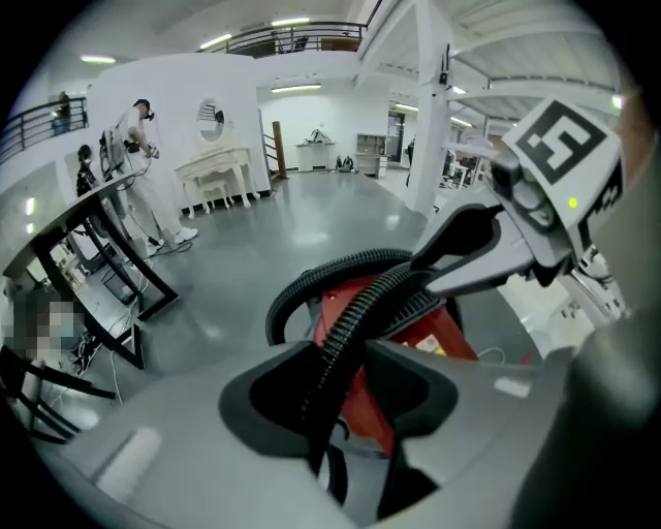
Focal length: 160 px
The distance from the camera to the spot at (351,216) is 1.51 m.
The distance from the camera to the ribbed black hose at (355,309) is 0.15 m.
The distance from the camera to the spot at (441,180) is 1.29 m.
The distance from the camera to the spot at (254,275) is 0.89 m.
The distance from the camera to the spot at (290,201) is 1.91 m.
